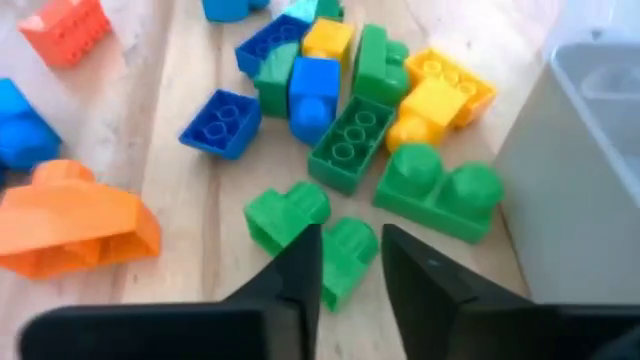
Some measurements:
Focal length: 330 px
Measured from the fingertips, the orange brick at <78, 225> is 12.7 cm away.
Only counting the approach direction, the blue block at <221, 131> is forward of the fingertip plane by 10.5 cm.
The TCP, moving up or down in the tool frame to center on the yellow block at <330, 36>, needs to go 7.2 cm up.
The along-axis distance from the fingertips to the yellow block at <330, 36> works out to 16.6 cm.
